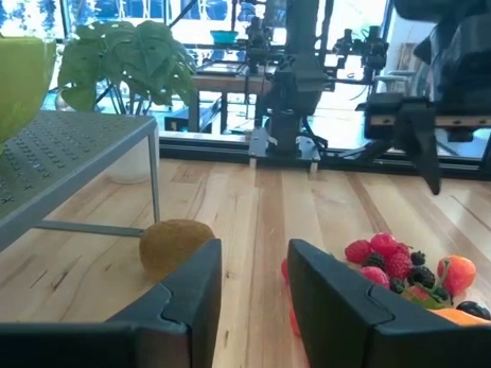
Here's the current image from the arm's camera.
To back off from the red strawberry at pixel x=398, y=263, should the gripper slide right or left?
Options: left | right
left
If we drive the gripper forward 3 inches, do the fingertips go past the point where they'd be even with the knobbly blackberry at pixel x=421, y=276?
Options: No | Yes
No
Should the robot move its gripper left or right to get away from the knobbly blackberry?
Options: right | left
left
